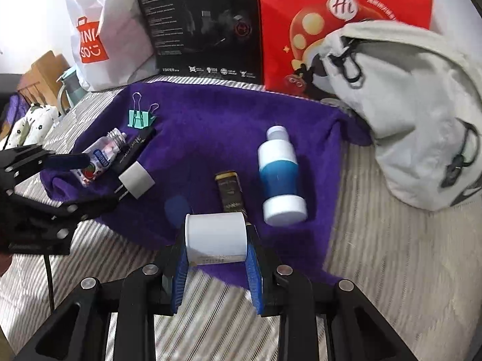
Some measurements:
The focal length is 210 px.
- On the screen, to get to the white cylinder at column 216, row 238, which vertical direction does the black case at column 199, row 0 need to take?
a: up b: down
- b
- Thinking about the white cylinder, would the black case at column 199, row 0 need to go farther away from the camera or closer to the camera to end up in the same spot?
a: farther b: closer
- b
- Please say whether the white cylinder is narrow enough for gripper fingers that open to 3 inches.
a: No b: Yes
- b
